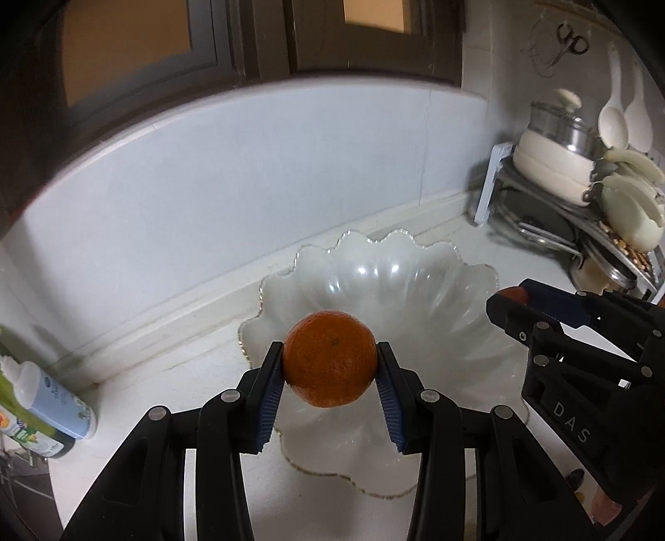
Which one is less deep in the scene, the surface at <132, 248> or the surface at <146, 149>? The surface at <146, 149>.
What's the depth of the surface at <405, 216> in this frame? Approx. 383mm.
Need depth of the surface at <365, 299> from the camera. Approx. 311mm.
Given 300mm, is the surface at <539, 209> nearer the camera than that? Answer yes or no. No.
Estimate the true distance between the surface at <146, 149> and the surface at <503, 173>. Approx. 489mm.
